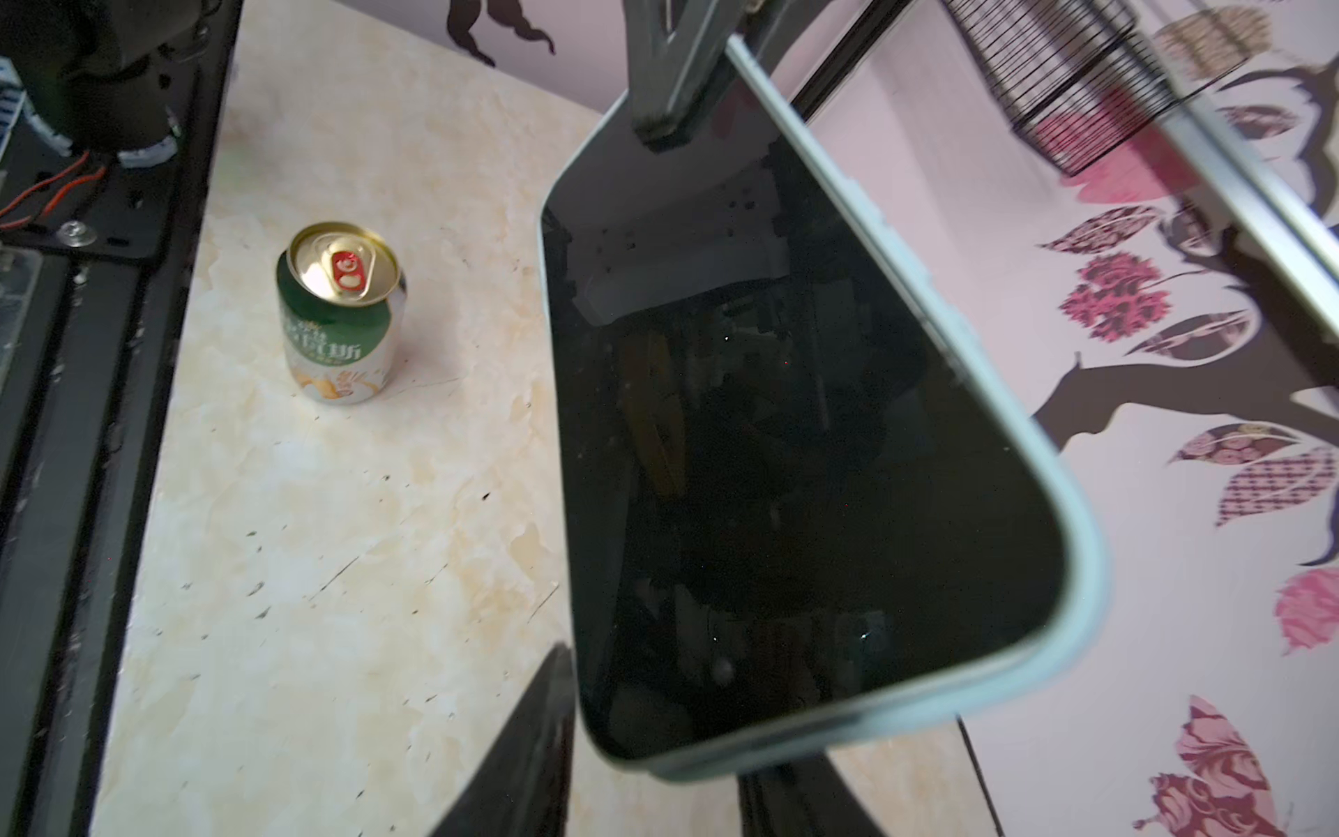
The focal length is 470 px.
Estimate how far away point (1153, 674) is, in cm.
46.3
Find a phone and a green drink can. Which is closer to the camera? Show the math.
Phone: at (839, 553), depth: about 6.9 cm
Green drink can: at (337, 274), depth: about 26.1 cm
Comparison: 6.9 < 26.1
Answer: phone
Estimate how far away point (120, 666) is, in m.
0.238
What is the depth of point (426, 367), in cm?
38.3
